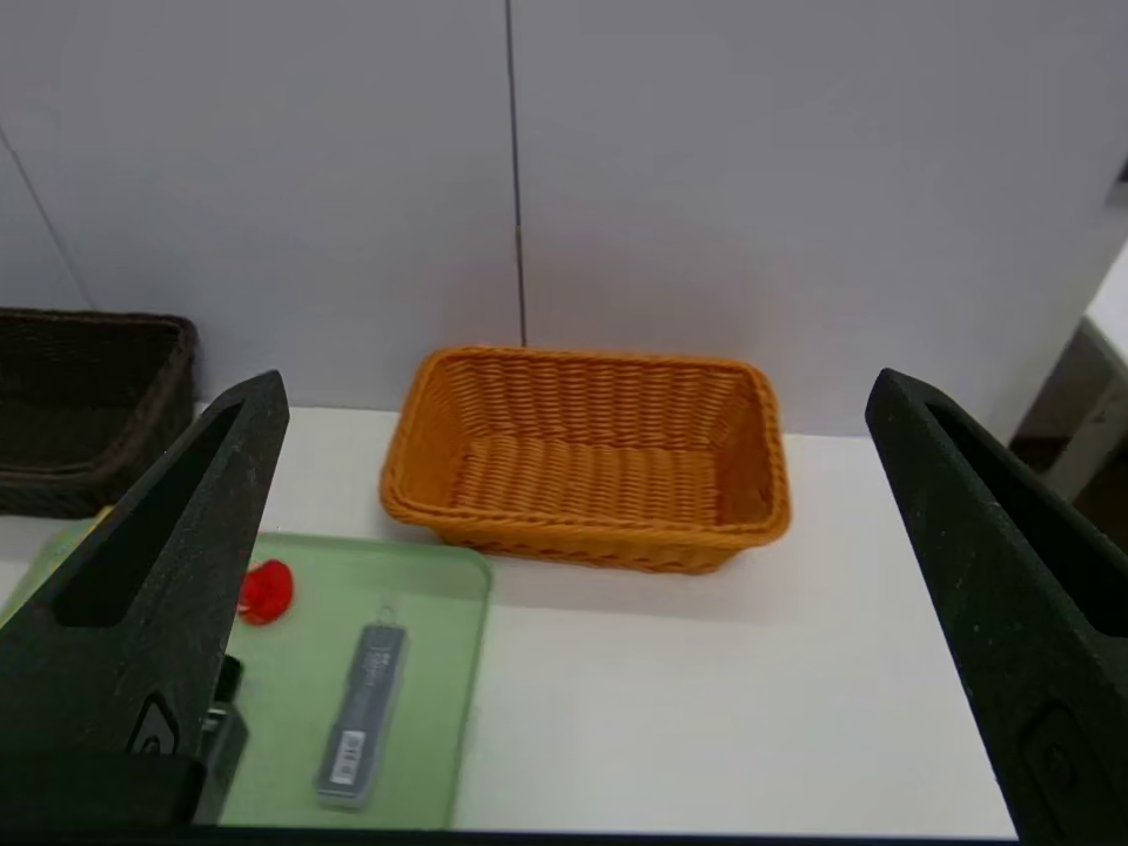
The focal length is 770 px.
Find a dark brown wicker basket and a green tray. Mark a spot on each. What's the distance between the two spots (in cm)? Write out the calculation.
Dark brown wicker basket: at (9, 413), depth ~ 73.6 cm
Green tray: at (358, 577), depth ~ 59.4 cm
Difference in the image plane ~ 39.1 cm
Depth difference = 73.6 - 59.4 = 14.2 cm
Straight-line distance = sqrt(difference in the image plane**2 + depth difference**2) = sqrt(39.1**2 + 14.2**2) = 41.6 cm
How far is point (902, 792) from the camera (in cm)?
46.6
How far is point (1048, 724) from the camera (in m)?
0.07
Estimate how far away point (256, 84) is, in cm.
52.8
